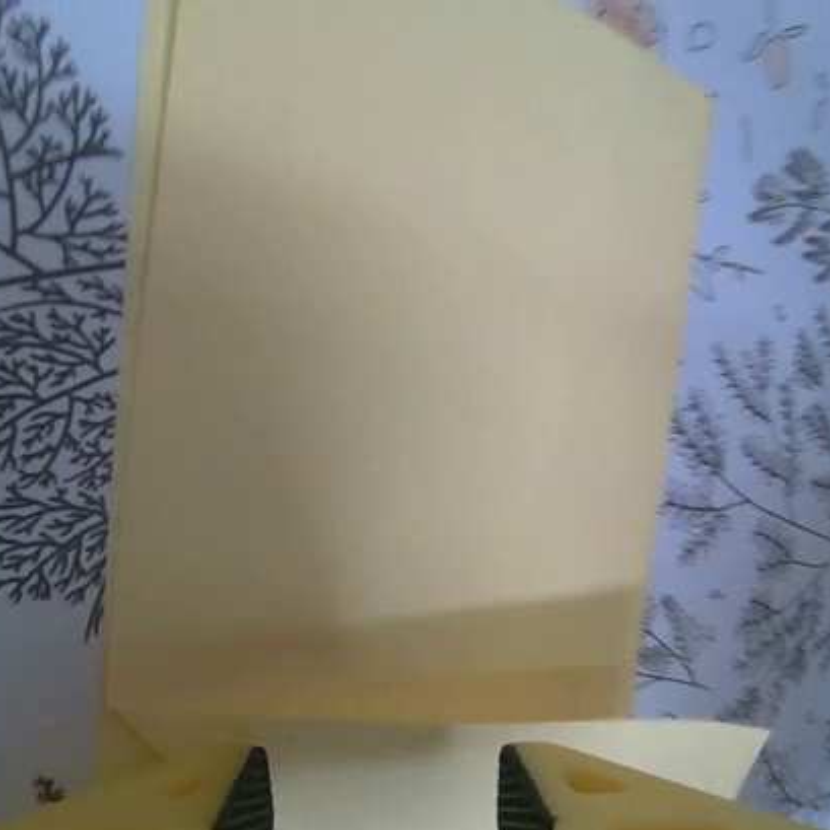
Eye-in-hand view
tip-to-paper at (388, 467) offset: 1 mm to the right, 26 mm up, 31 mm forward
